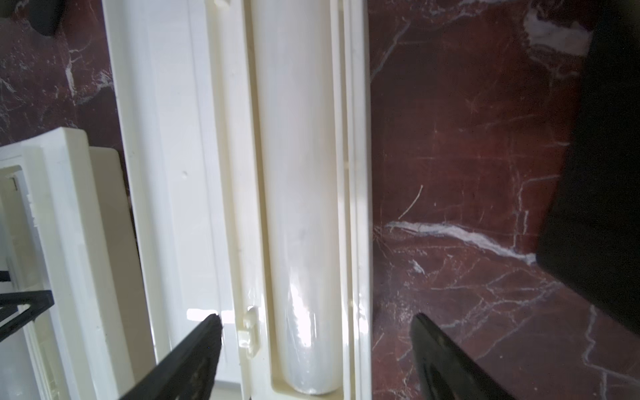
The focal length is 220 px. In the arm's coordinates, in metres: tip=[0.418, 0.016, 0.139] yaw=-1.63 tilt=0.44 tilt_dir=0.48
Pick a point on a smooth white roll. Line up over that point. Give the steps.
Smooth white roll: at (292, 24)
Spot straight below the gripper: (332, 279)
Offset right in the image ≈ -0.020 m
Offset up in the image ≈ 0.131 m
Image right, in the arm's axes = (cos(yaw), sin(yaw)) = (cos(-1.63), sin(-1.63)) = (-0.059, -0.998)
Image up, in the arm's axes = (-sin(yaw), cos(yaw)) = (0.998, -0.059)
Move = offset right × image right + offset up × image up = -0.020 × (-0.059, -0.998) + 0.131 × (0.998, -0.059) = (0.132, 0.012) m
Goal = tip + move = (0.418, 0.016) + (0.132, 0.012) = (0.550, 0.028) m
Distance to move = √(0.132² + 0.012²) = 0.133 m
Lined up before the move (within 0.02 m)? 0.133 ≥ 0.02, so no
